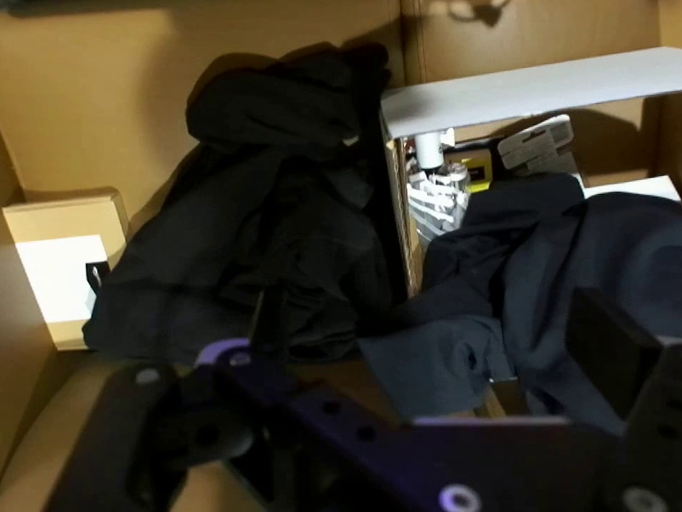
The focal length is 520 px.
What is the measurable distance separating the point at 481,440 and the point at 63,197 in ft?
2.473

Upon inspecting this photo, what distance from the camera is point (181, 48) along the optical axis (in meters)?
0.684

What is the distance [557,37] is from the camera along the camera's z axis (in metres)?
0.717

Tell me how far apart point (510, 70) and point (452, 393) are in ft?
1.501

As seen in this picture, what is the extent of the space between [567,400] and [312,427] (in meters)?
0.470

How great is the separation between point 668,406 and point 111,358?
794 millimetres

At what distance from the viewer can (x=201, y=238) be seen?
64.2 centimetres

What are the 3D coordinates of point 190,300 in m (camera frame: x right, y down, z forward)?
(-0.189, 0.056, 0.653)

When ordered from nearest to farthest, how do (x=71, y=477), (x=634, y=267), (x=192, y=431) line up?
(x=71, y=477), (x=192, y=431), (x=634, y=267)

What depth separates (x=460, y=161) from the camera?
2.390ft

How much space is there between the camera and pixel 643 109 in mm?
744

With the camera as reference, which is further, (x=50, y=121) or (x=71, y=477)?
(x=50, y=121)

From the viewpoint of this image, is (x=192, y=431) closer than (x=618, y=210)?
Yes

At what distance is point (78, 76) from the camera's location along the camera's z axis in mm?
681

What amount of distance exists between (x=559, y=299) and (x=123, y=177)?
57.1 cm

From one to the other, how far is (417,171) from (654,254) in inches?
11.72

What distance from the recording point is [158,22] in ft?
2.257

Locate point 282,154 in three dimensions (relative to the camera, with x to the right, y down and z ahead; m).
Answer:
(-0.070, -0.121, 0.622)

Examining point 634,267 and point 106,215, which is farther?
point 106,215

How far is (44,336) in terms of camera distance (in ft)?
2.418

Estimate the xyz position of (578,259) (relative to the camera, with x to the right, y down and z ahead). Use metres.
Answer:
(0.245, 0.004, 0.541)

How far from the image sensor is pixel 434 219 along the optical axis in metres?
0.696

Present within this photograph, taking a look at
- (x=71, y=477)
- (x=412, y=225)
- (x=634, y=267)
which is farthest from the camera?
(x=412, y=225)
